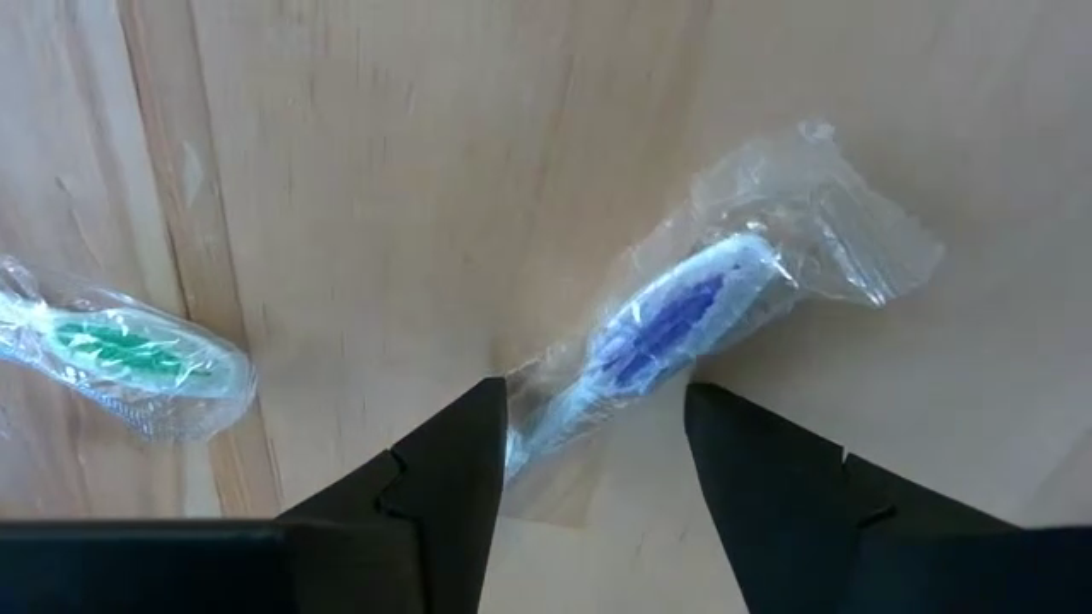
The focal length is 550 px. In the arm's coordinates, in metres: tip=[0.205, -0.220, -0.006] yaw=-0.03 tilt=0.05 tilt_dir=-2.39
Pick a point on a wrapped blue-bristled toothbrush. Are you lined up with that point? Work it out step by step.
Wrapped blue-bristled toothbrush: pixel (666, 324)
Going straight down, the gripper lands at: (600, 407)
Error right in the image ≈ 0.009 m
Error up in the image ≈ 0.021 m
Image right, in the arm's axes = (cos(yaw), sin(yaw)) = (cos(-0.03), sin(-0.03)) = (1.000, -0.030)
Image up, in the arm's axes = (-sin(yaw), cos(yaw)) = (0.030, 1.000)
Move = error right × image right + error up × image up = 0.009 × (1.000, -0.030) + 0.021 × (0.030, 1.000) = (0.010, 0.021) m
Goal = tip + move = (0.205, -0.220) + (0.010, 0.021) = (0.215, -0.199) m
Length of the move = √(0.010² + 0.021²) = 0.023 m
Lined up (within 0.02 m)? 0.023 ≥ 0.02, so no
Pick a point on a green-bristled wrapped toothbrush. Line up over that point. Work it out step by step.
Green-bristled wrapped toothbrush: pixel (120, 350)
Going straight down, the gripper lands at: (600, 407)
Error right in the image ≈ -0.093 m
Error up in the image ≈ 0.012 m
Image right, in the arm's axes = (cos(yaw), sin(yaw)) = (cos(-0.03), sin(-0.03)) = (1.000, -0.030)
Image up, in the arm's axes = (-sin(yaw), cos(yaw)) = (0.030, 1.000)
Move = error right × image right + error up × image up = -0.093 × (1.000, -0.030) + 0.012 × (0.030, 1.000) = (-0.093, 0.015) m
Goal = tip + move = (0.205, -0.220) + (-0.093, 0.015) = (0.112, -0.205) m
Length of the move = √((-0.093)² + 0.015²) = 0.094 m
Lined up before moving (within 0.02 m)? 0.094 ≥ 0.02, so no
